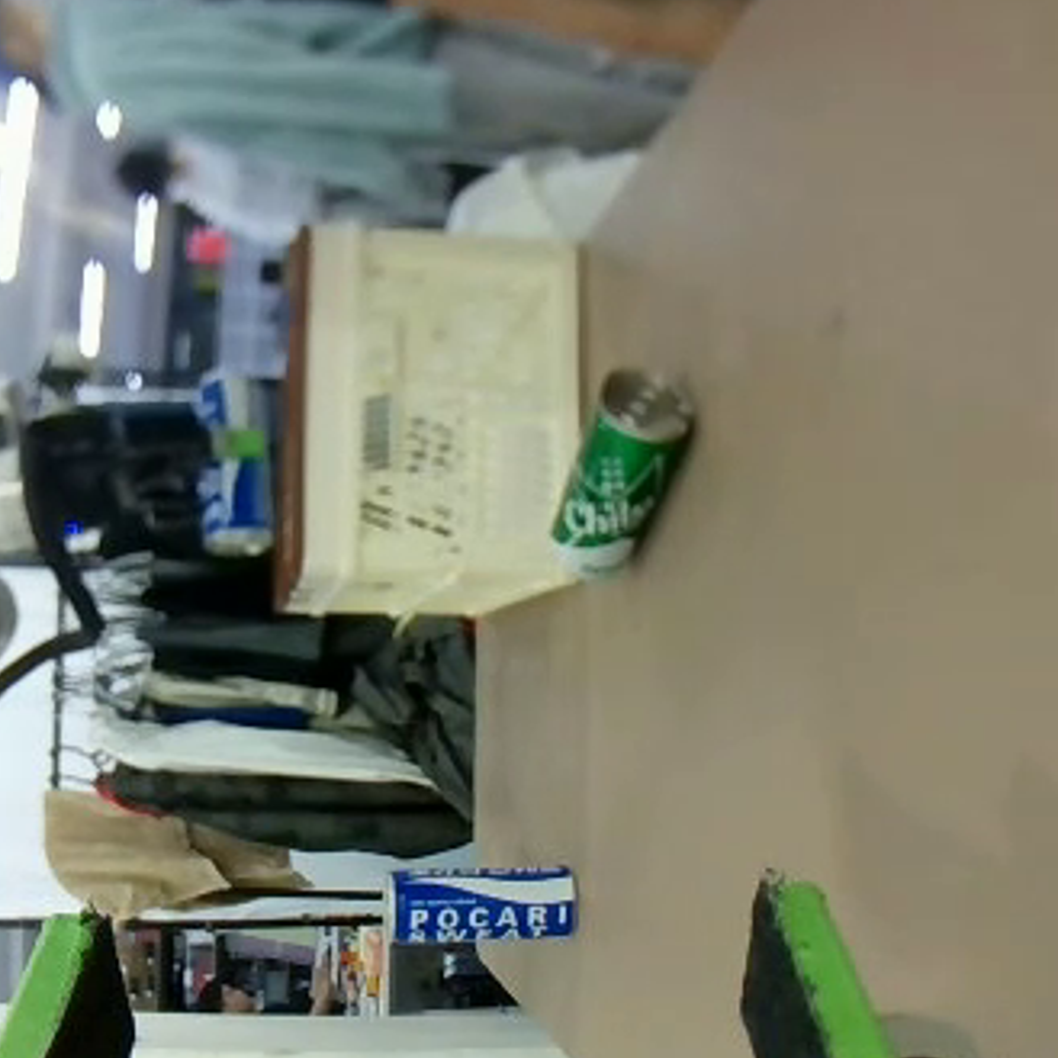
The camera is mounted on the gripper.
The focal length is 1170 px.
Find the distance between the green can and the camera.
roughly 60.9 centimetres
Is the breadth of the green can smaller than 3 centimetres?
no
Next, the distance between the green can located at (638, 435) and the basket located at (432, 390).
roughly 23.2 centimetres
